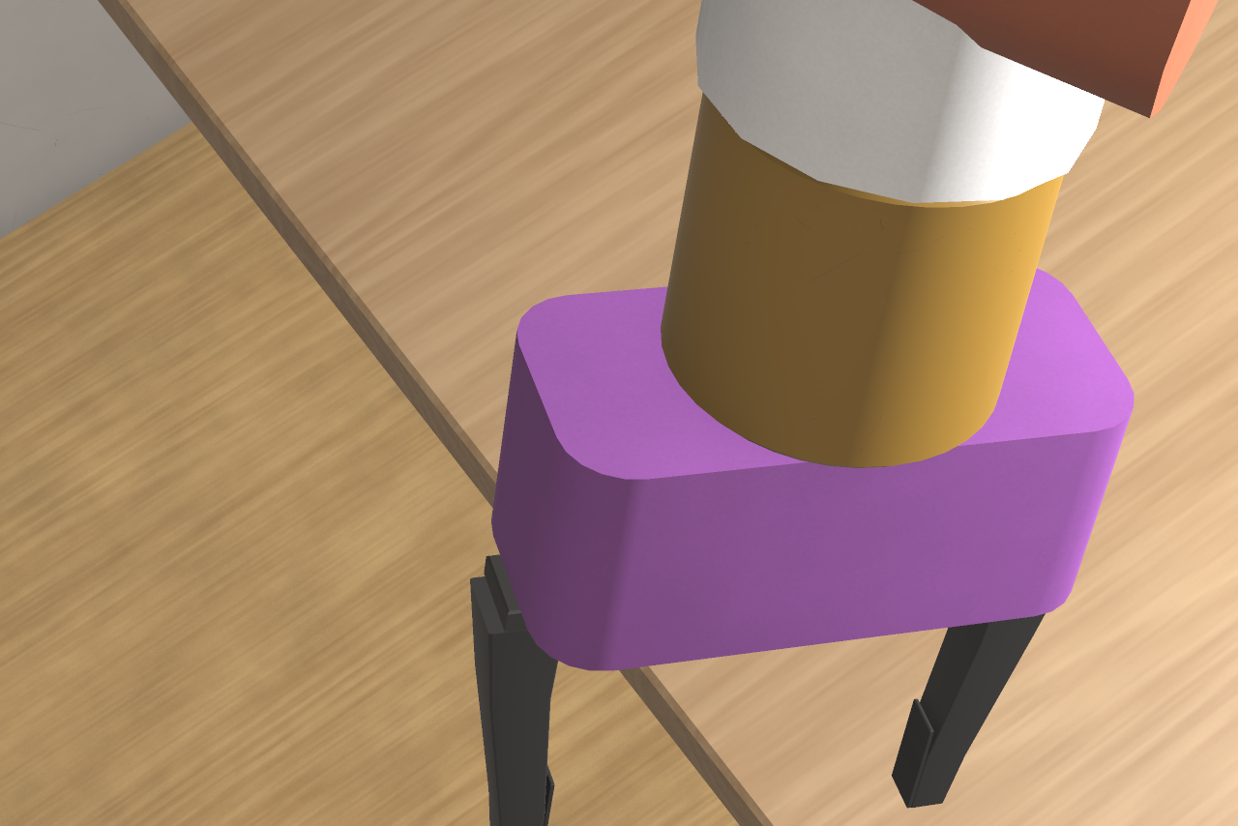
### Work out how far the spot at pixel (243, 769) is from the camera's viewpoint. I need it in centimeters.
It's about 149.5 cm away.

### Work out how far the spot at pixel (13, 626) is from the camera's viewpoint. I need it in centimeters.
It's about 153.0 cm away.

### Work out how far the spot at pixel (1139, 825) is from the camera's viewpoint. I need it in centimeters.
It's about 75.2 cm away.

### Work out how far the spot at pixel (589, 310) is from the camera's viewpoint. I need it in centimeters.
It's about 52.3 cm away.

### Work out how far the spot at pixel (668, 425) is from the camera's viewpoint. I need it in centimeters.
It's about 50.0 cm away.

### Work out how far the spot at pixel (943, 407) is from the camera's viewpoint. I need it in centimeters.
It's about 49.0 cm away.

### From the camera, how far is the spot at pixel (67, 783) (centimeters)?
I'd estimate 149.1 cm.

